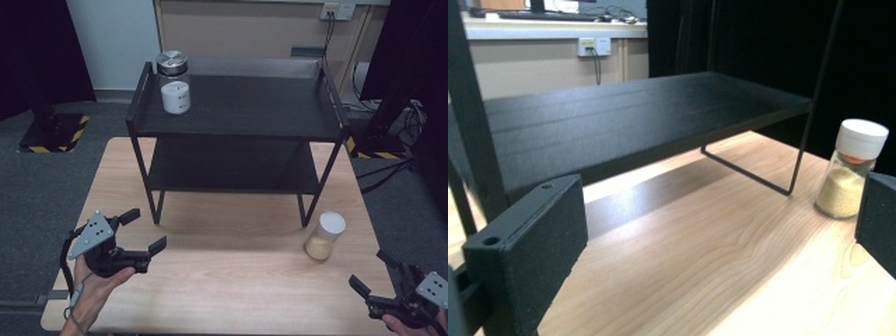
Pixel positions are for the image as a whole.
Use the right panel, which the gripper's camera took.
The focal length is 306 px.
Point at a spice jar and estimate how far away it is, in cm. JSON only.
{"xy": [851, 168], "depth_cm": 47.2}
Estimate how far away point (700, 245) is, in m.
0.45
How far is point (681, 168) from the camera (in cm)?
66.0
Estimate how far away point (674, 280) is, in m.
0.38
